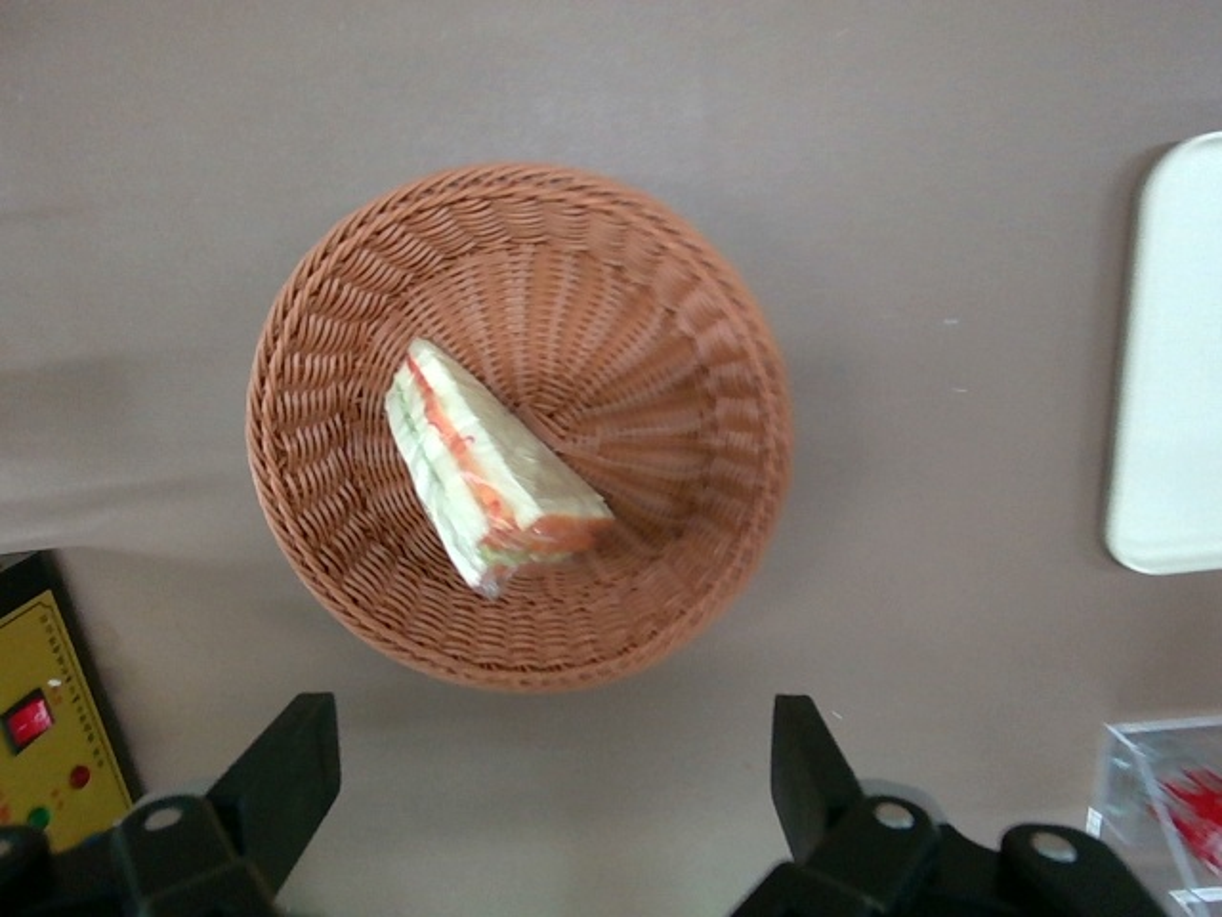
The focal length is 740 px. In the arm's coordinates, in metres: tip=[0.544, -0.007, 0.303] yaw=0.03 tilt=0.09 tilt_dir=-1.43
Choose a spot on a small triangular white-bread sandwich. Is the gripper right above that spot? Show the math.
Small triangular white-bread sandwich: pixel (506, 507)
Going straight down, the gripper lands at: (587, 434)
Gap right in the picture ≈ -0.034 m
Gap up in the picture ≈ -0.011 m
Picture right, in the arm's axes = (cos(yaw), sin(yaw)) = (cos(0.03), sin(0.03)) = (1.000, 0.030)
Picture up, in the arm's axes = (-sin(yaw), cos(yaw)) = (-0.030, 1.000)
Move = gap right × picture right + gap up × picture up = -0.034 × (1.000, 0.030) + (-0.011) × (-0.030, 1.000) = (-0.034, -0.012) m
New position = tip + move = (0.544, -0.007) + (-0.034, -0.012) = (0.510, -0.019) m
Length of the move = √((-0.034)² + (-0.012)²) = 0.036 m
Lined up (within 0.02 m)? 0.036 ≥ 0.02, so no
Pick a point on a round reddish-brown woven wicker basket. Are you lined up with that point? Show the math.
Round reddish-brown woven wicker basket: pixel (566, 287)
Going straight down, the gripper lands at: (587, 434)
Gap right in the picture ≈ -0.009 m
Gap up in the picture ≈ 0.084 m
Picture right, in the arm's axes = (cos(yaw), sin(yaw)) = (cos(0.03), sin(0.03)) = (1.000, 0.030)
Picture up, in the arm's axes = (-sin(yaw), cos(yaw)) = (-0.030, 1.000)
Move = gap right × picture right + gap up × picture up = -0.009 × (1.000, 0.030) + 0.084 × (-0.030, 1.000) = (-0.012, 0.084) m
New position = tip + move = (0.544, -0.007) + (-0.012, 0.084) = (0.532, 0.077) m
Length of the move = √((-0.012)² + 0.084²) = 0.085 m
Lined up (within 0.02 m)? 0.085 ≥ 0.02, so no
